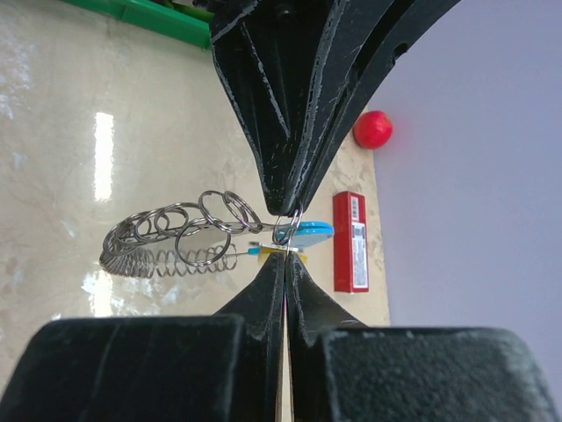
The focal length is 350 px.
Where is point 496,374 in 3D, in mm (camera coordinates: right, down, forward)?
(19, 14, 30)

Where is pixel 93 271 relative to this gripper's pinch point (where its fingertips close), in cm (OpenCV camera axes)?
(-23.3, 4.8, 26.4)

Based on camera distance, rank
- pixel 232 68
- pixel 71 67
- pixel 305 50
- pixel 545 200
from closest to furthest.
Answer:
pixel 305 50
pixel 232 68
pixel 71 67
pixel 545 200

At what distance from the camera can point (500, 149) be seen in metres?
0.574

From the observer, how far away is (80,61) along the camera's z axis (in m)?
0.437

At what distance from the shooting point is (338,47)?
11.1 centimetres

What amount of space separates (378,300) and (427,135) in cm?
34.6

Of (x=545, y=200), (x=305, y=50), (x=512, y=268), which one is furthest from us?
(x=512, y=268)

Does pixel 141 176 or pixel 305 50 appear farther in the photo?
pixel 141 176

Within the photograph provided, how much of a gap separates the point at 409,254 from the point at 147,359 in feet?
2.371

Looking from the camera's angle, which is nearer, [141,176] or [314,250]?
[141,176]

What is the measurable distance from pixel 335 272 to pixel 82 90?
1.607 ft

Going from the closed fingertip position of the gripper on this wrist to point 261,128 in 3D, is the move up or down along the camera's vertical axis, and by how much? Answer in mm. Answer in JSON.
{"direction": "up", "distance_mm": 57}

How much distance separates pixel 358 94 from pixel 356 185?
1.998ft

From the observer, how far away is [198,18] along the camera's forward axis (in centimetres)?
49.6

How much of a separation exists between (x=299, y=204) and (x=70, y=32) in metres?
0.459

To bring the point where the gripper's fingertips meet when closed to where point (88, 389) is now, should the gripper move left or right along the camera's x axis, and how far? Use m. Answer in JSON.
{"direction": "left", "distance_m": 0.016}

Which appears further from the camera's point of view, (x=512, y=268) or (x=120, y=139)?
(x=512, y=268)

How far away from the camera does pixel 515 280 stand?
21.71 inches

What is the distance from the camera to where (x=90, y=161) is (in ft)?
1.405

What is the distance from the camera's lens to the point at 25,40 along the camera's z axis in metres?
0.405

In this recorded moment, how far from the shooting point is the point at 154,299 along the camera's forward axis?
0.451m

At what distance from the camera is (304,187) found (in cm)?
15.0

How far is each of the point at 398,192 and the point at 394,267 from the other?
160 millimetres

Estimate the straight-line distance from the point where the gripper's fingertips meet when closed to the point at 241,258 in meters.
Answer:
0.398

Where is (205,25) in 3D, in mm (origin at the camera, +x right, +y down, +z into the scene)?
(-118, -272, 488)

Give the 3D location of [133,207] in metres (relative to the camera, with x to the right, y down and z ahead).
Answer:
(-0.202, -0.011, 0.452)
